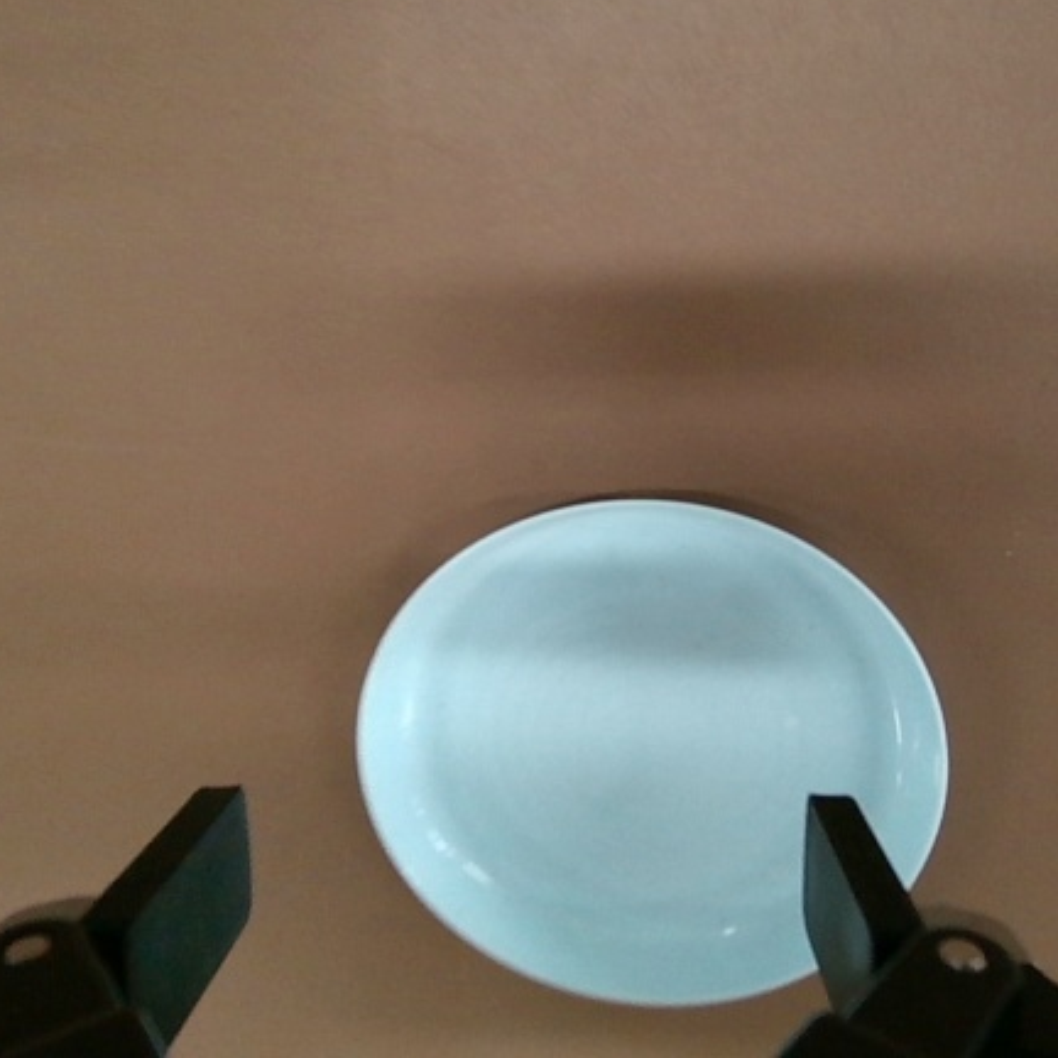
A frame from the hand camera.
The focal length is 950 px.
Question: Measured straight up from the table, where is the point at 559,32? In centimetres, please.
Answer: 0.0 cm

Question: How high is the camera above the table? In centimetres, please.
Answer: 27.3 cm

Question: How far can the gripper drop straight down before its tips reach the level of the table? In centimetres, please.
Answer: 13.7 cm

